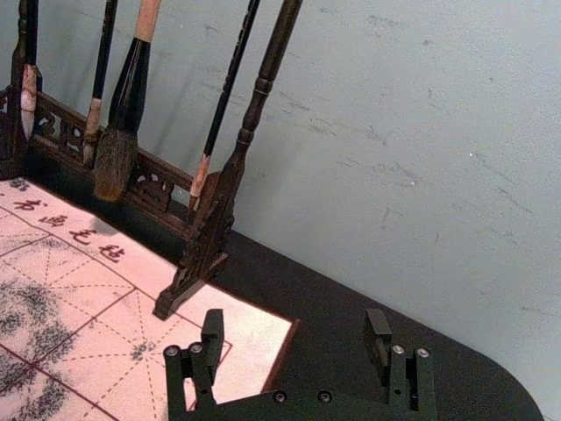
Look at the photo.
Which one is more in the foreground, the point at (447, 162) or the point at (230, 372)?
point at (230, 372)

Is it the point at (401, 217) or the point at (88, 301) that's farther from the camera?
point at (401, 217)

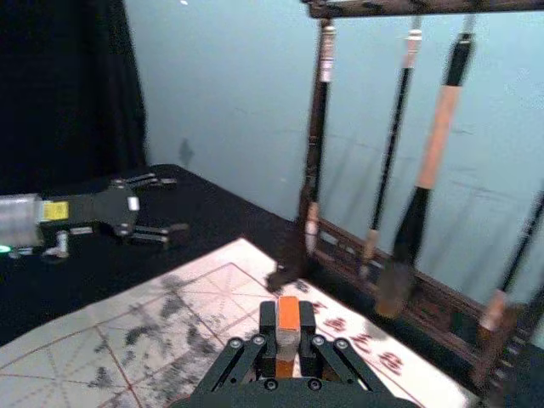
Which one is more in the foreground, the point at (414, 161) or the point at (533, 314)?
point at (533, 314)

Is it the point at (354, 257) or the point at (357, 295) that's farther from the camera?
point at (357, 295)

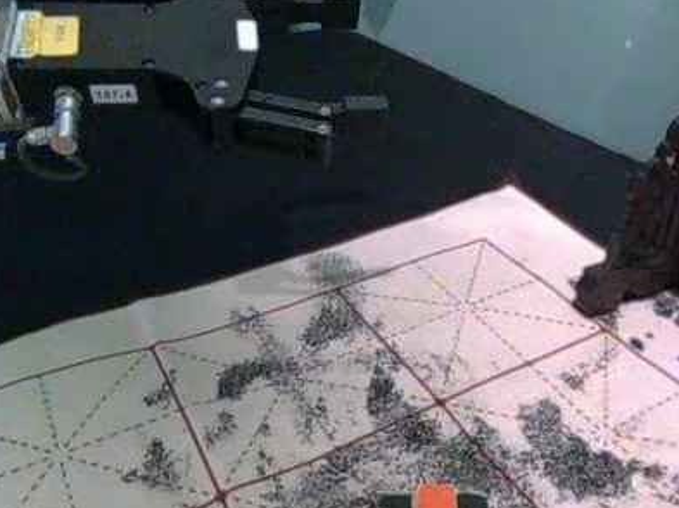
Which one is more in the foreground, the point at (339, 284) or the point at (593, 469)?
point at (593, 469)

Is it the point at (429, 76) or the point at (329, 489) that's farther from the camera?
point at (429, 76)

